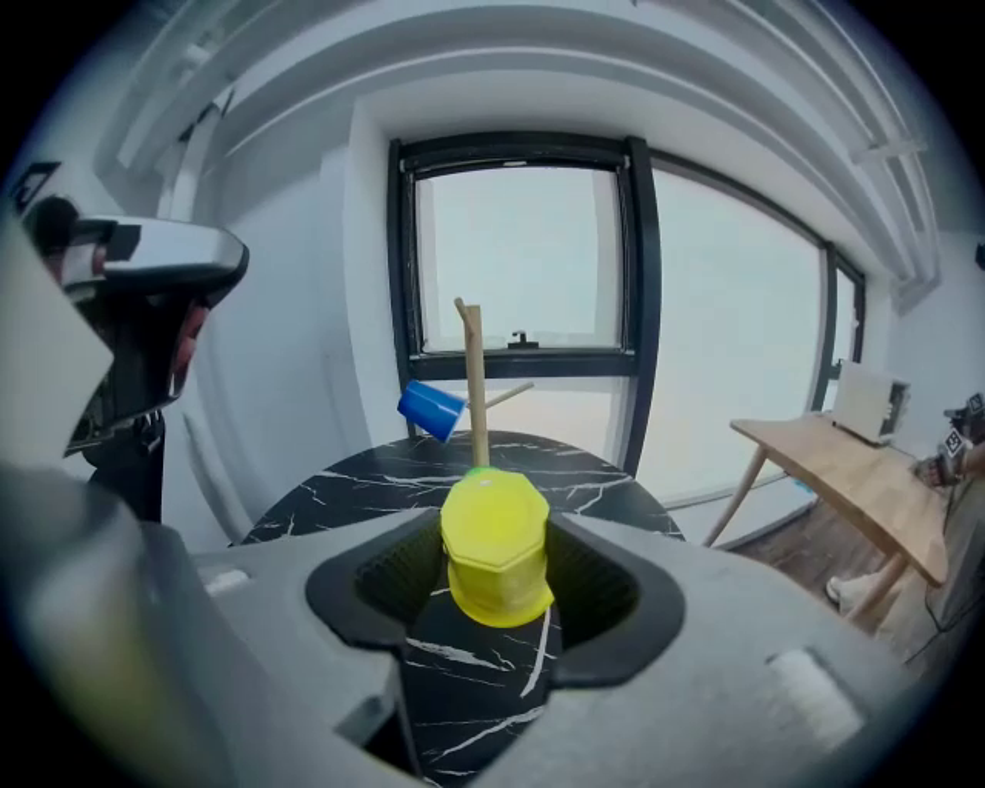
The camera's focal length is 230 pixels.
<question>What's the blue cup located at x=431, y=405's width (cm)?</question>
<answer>about 5.2 cm</answer>
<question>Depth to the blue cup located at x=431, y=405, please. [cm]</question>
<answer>about 27.8 cm</answer>
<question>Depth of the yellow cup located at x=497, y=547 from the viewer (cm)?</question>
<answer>about 9.4 cm</answer>
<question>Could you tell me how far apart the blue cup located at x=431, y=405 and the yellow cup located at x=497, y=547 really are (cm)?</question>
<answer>about 20.9 cm</answer>
